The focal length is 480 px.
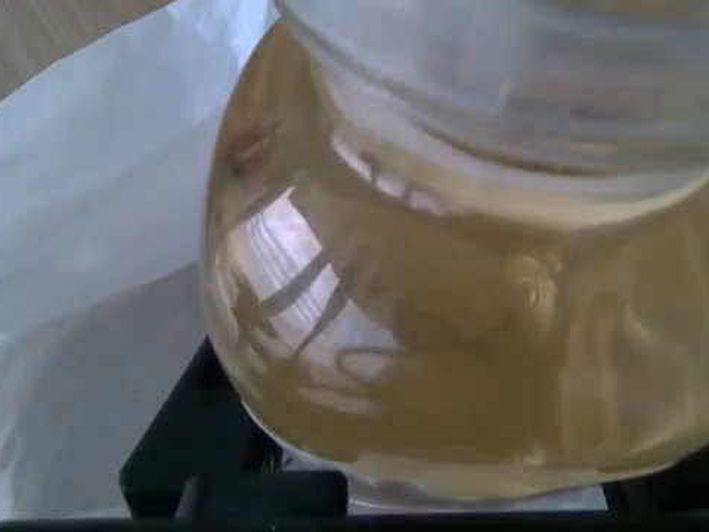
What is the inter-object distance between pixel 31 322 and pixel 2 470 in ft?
0.174

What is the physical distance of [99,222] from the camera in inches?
7.12

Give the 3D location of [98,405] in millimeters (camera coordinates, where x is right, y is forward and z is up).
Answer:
(-94, 178, -51)

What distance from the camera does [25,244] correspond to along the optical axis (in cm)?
17.8

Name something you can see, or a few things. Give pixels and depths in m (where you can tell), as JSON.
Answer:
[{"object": "bag", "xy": [56, 222], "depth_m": 0.179}, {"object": "bottle", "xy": [501, 309]}]

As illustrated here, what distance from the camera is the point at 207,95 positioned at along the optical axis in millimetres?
182

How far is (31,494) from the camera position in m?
0.170

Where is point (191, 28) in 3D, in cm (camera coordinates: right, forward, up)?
(-6.3, 18.3, 9.1)

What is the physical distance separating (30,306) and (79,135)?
0.066 metres

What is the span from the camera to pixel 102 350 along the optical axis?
7.25 inches

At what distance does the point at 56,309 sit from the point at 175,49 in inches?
4.20

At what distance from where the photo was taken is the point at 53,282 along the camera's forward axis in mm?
179

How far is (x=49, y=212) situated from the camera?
17.9 centimetres

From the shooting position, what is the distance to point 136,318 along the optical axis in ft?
0.622
